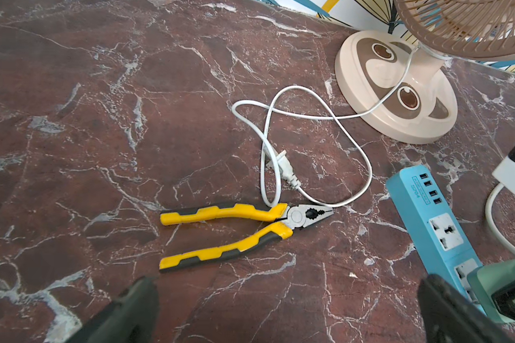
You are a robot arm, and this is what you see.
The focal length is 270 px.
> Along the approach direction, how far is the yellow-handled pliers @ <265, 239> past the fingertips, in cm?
roughly 13.0 centimetres
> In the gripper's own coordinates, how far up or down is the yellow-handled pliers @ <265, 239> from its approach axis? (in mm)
down by 120 millimetres
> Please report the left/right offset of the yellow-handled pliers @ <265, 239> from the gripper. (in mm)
left by 22 millimetres
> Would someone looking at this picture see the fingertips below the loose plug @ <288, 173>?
yep
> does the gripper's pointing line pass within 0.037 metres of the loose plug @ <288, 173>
nope
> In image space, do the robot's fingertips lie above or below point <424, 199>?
below
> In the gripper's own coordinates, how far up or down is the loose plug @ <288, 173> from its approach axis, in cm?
down by 9.2 centimetres
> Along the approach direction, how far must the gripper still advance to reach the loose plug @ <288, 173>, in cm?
roughly 19.5 centimetres
